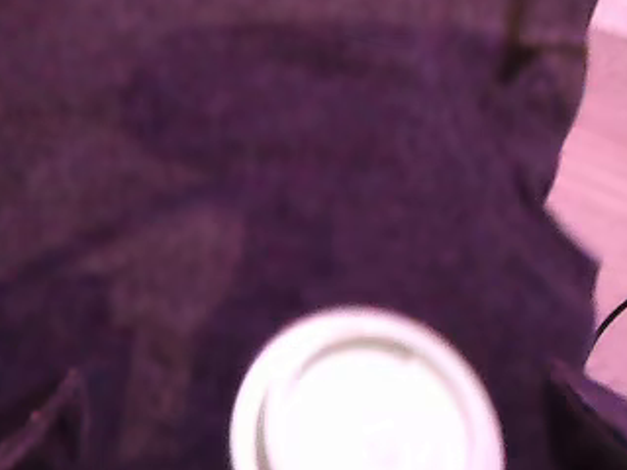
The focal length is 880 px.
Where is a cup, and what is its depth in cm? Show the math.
Pixel: (367, 437)
Opposite edges: (232, 454), (504, 454)
Apparent size = 504 - 232 = 272 px
True size ≈ 3.5 cm
Distance = focal length * true size / apparent size = 880 * 3.5 / 272 = 11.3 cm
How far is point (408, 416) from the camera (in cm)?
11.1
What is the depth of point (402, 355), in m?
0.114
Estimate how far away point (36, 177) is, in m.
0.168
